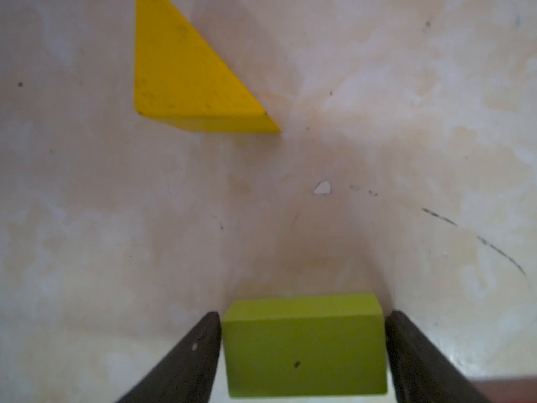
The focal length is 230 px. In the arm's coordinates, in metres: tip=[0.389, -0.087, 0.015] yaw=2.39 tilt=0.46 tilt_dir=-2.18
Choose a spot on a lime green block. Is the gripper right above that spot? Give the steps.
Lime green block: pixel (300, 346)
Spot straight below the gripper: (302, 325)
Error right in the picture ≈ -0.001 m
Error up in the picture ≈ -0.002 m
Picture right, in the arm's axes = (cos(yaw), sin(yaw)) = (cos(2.39), sin(2.39)) = (-0.731, 0.683)
Picture up, in the arm's axes = (-sin(yaw), cos(yaw)) = (-0.683, -0.731)
Move = error right * picture right + error up * picture up = -0.001 * (-0.731, 0.683) + (-0.002) * (-0.683, -0.731) = (0.002, 0.001) m
New position = tip + move = (0.389, -0.087) + (0.002, 0.001) = (0.391, -0.086) m
Length of the move = sqrt(0.002^2 + 0.001^2) = 0.002 m
Lined up (within 0.02 m)? 0.002 < 0.02, so yes
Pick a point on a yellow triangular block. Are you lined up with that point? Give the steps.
Yellow triangular block: pixel (189, 91)
Spot straight below the gripper: (302, 325)
Error right in the picture ≈ -0.033 m
Error up in the picture ≈ 0.080 m
Picture right, in the arm's axes = (cos(yaw), sin(yaw)) = (cos(2.39), sin(2.39)) = (-0.731, 0.683)
Picture up, in the arm's axes = (-sin(yaw), cos(yaw)) = (-0.683, -0.731)
Move = error right * picture right + error up * picture up = -0.033 * (-0.731, 0.683) + 0.080 * (-0.683, -0.731) = (-0.031, -0.081) m
New position = tip + move = (0.389, -0.087) + (-0.031, -0.081) = (0.358, -0.168) m
Length of the move = sqrt((-0.031)^2 + (-0.081)^2) = 0.087 m
Lined up (within 0.02 m)? 0.087 >= 0.02, so no
